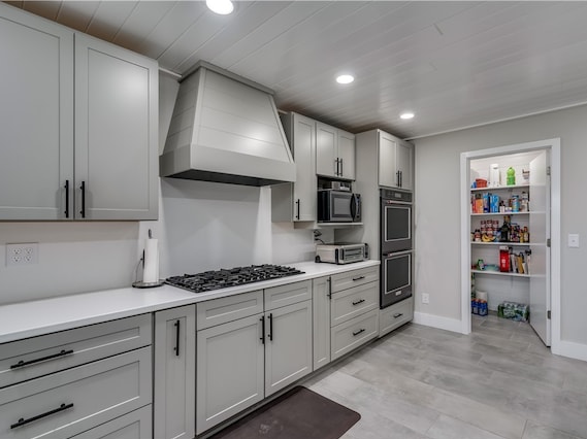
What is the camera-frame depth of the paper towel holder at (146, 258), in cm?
207.9
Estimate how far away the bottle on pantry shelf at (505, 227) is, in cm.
452.7
